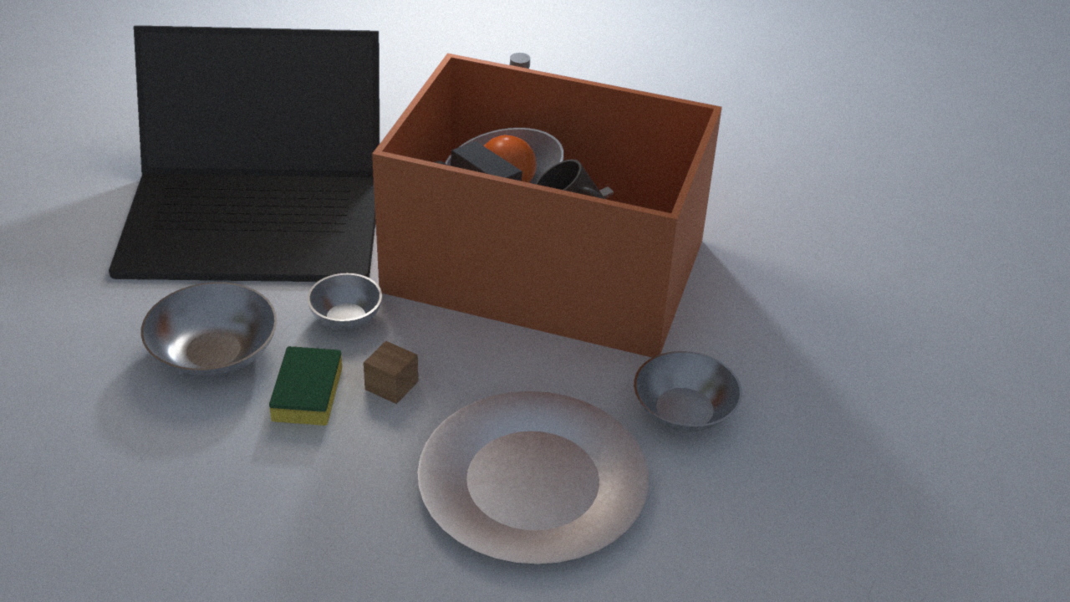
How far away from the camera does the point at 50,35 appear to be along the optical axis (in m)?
2.249

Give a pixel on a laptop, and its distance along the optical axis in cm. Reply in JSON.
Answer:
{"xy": [252, 155], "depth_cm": 193.3}

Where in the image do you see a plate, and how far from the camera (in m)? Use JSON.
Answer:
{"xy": [533, 477], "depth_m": 1.525}

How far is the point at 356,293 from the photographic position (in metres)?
1.746

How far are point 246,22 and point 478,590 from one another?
1272 millimetres

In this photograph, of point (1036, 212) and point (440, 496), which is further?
point (1036, 212)

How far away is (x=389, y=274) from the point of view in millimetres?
1745

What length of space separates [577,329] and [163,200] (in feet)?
2.070

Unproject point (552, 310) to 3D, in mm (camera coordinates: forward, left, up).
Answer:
(1696, -22, -12)

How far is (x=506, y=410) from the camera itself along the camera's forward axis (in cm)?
159.5

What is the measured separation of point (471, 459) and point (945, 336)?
65.5 centimetres

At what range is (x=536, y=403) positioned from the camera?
1.604 m

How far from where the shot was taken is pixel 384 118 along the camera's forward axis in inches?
82.38

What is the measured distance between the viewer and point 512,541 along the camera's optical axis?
144.5 centimetres

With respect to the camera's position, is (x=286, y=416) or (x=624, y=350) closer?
(x=286, y=416)

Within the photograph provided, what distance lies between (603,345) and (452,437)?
25.7 centimetres

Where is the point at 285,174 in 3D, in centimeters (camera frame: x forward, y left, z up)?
(194.3, 36.2, 18.4)

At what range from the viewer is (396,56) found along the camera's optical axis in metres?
2.238

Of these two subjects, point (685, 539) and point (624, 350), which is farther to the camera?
point (624, 350)
